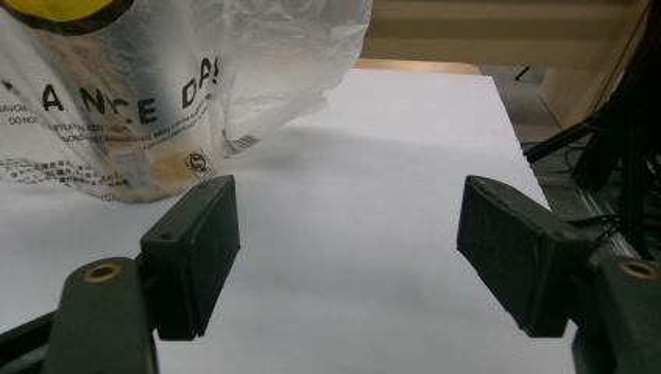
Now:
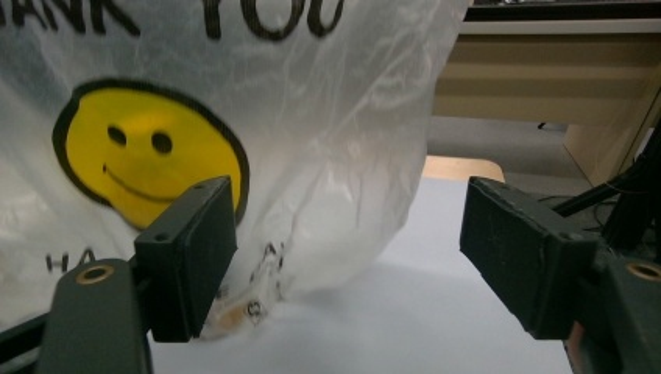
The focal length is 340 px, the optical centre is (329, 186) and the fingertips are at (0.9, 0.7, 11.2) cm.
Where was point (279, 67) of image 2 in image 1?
out of view
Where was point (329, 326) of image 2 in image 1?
[285, 185]
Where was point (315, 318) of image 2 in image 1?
[268, 179]
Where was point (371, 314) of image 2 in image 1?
[331, 174]
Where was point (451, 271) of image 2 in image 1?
[424, 141]
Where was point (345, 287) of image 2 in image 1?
[301, 154]
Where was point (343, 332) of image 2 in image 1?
[301, 190]
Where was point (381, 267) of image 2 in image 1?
[344, 138]
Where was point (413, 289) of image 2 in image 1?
[380, 154]
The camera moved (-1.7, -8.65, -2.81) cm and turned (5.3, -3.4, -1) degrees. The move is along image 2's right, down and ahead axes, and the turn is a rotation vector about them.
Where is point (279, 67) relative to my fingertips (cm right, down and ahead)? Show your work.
In image 1: out of view, so can't triangulate
Depth by eye ≈ 14.9 cm
Right of the camera = (x − centre x) × depth / focal length = (279 − 329) × 14.9 / 340 = -2.2 cm
Down from the camera = (y − centre y) × depth / focal length = (67 − 186) × 14.9 / 340 = -5.2 cm
Offset = (right, down, depth) − fingertips = (-2.2, -5.2, 14.9) − (0.9, 0.7, 11.2) = (-3.1, -5.9, 3.7) cm
Is that point where the fingertips would close? no
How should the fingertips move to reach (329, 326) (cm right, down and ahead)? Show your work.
In image 1: (285, 185)
Lens distortion: small
Without the rotation = (285, 185) rotated by (-5.3, 3.4, 1) degrees = (305, 216)
Disparity in y = 216 − 326 = -110 px
Pixels from centre = 216 − 186 = 30 px
Depth = (focal length × move down − pixels from centre × move ahead) / disparity = (340 × (-8.65) − 30 × (-2.81)) / (-110) = (-2941 − (-84.3)) / (-110) = -2856.7 / (-110) = 26.0 cm
Right of the camera = (x − centre x) × depth / focal length = (329 − 329) × 26.0 / 340 = 0.0 cm
Down from the camera = (y − centre y) × depth / focal length = (326 − 186) × 26.0 / 340 = 10.7 cm
Offset = (right, down, depth) − fingertips = (0.0, 10.7, 26.0) − (0.9, 0.7, 11.2) = (-0.9, 10.0, 14.8) cm
Is that point where the fingertips would close? no
